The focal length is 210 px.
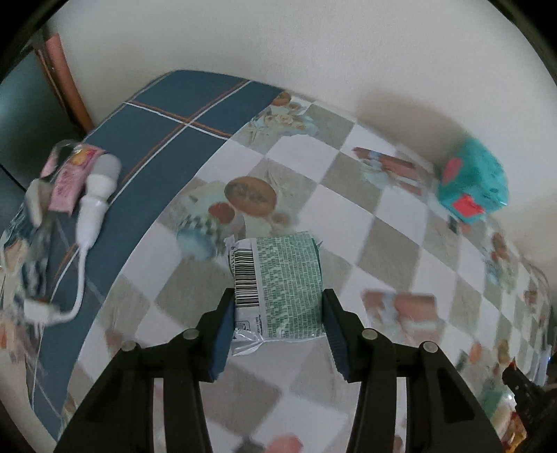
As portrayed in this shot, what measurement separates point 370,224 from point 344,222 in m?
0.03

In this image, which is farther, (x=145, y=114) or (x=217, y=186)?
(x=145, y=114)

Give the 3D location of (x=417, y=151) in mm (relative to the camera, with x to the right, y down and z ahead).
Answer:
(207, -130, 247)

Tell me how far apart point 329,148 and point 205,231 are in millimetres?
168

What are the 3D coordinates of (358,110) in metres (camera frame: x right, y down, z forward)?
(0.116, -0.187, 0.255)

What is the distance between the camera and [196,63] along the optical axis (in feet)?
0.95

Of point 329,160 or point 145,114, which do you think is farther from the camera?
point 145,114

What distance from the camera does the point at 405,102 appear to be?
203mm

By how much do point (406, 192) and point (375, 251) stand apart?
9.6 centimetres

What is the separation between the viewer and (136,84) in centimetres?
38.5

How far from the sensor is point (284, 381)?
143 millimetres

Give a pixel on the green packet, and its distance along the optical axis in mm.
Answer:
(282, 282), 111 mm

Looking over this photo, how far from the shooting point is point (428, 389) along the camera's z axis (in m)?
0.04

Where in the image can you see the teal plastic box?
(472, 188)

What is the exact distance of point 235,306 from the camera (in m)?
0.10

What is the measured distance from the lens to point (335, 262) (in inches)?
7.18

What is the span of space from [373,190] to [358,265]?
8.9cm

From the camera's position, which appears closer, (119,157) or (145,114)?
(119,157)

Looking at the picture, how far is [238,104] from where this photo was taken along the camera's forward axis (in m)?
0.26

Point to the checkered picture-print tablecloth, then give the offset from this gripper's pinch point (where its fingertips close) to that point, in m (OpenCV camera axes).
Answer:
[400, 222], offset (0.132, -0.053, 0.072)
